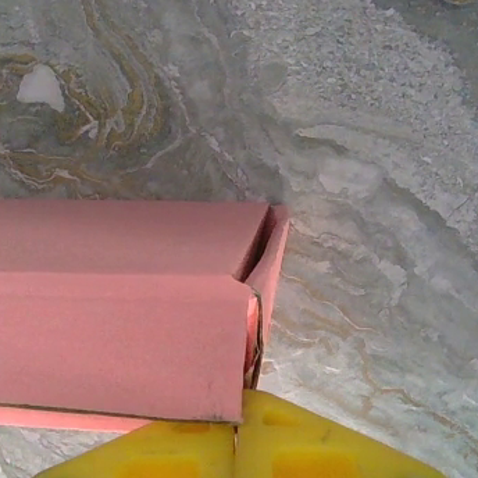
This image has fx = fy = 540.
If the paper box at (11, 313) slid sideways at a constant speed, which way, right or left, would get it out of the photo later?
=> Right.
If you cut the picture in two and binned the half with the part of the paper box at (11, 313), which half, right or left, did you bin?
=> Left.
